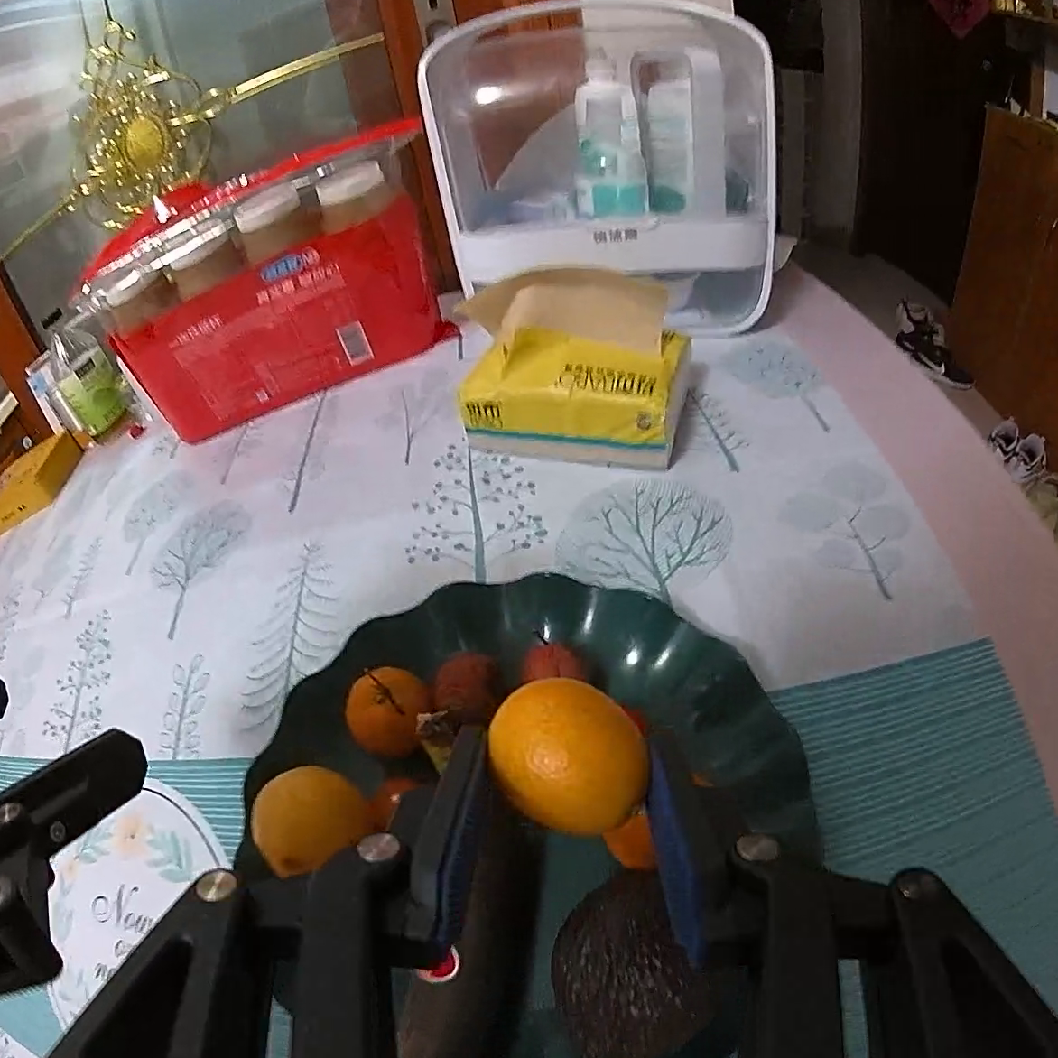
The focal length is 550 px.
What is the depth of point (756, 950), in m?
0.061
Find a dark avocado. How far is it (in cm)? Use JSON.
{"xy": [631, 997], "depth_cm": 12.8}
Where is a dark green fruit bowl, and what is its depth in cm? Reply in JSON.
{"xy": [691, 684], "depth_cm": 22.6}
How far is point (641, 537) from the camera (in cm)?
29.9
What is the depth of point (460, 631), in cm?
25.6
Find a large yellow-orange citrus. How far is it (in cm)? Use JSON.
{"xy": [565, 753], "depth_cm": 10.4}
